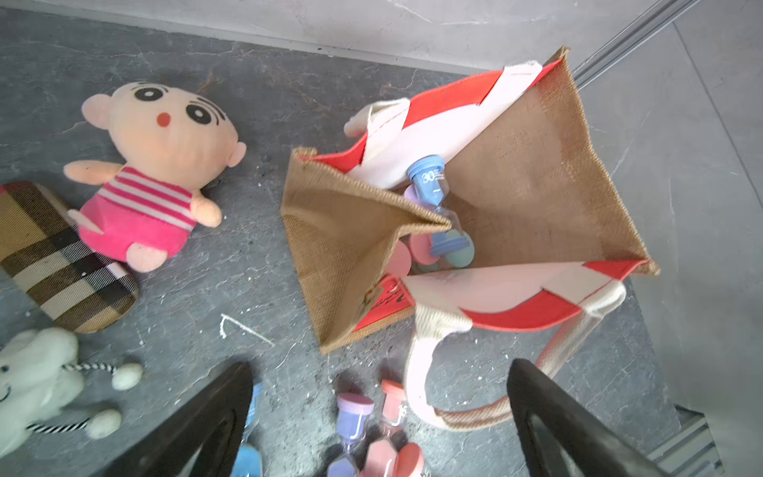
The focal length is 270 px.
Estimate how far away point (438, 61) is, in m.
0.537
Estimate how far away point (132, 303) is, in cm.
27.4
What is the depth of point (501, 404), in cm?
21.8
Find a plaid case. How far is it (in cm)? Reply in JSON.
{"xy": [83, 289], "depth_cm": 25.1}
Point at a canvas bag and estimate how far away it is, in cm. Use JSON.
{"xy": [533, 199], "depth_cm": 27.5}
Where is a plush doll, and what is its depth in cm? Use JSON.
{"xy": [173, 134], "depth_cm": 26.1}
